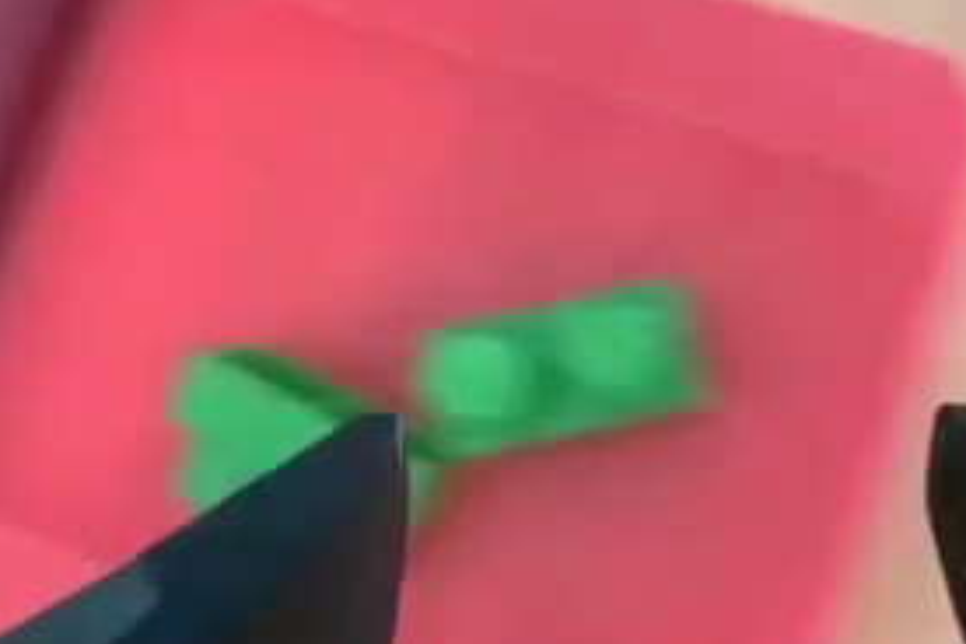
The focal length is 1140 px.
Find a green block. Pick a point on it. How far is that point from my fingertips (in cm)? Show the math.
Where the fingertips would meet: at (671, 468), depth ≈ 11.0 cm
Green block: at (561, 369), depth ≈ 26.0 cm
Forward = object depth - fingertip depth = 26.0 - 11.0 = 15.0 cm
Right of the fingertips ≈ -1.1 cm
Down from the fingertips ≈ 0.4 cm
Total distance = √(forward² + right² + down²) = √(15.0² + (-1.1)² + 0.4²) = 15.0 cm
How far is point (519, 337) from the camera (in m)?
0.254
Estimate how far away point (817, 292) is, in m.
0.278
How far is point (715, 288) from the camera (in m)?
0.284
